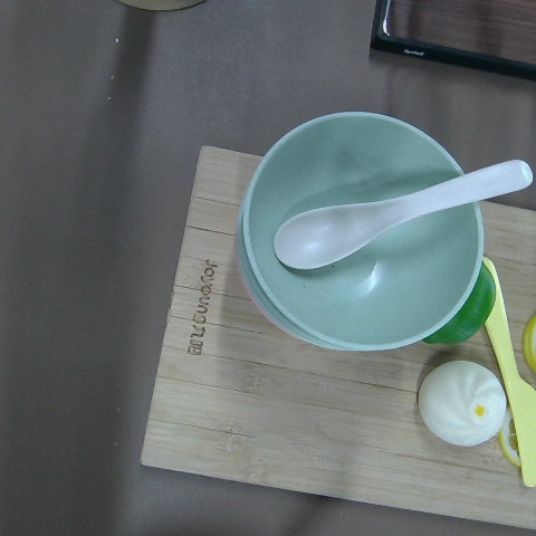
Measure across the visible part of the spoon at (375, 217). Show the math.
Actual span ≈ 14.9 cm
Opposite edges: (275, 251), (528, 167)
Apparent span = √((528 - 275)² + (251 - 167)²) = 267 px
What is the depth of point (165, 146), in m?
0.40
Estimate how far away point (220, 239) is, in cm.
38.9
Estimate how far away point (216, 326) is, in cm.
38.3
